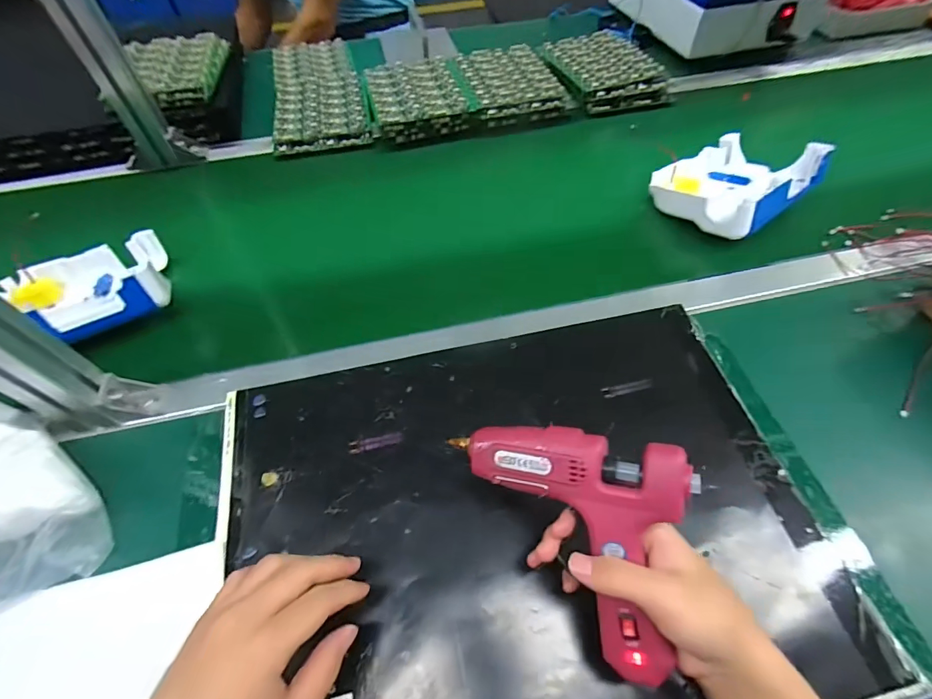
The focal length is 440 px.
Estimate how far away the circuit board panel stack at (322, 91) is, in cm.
77.9
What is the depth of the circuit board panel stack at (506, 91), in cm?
75.1
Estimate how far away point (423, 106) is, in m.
0.71
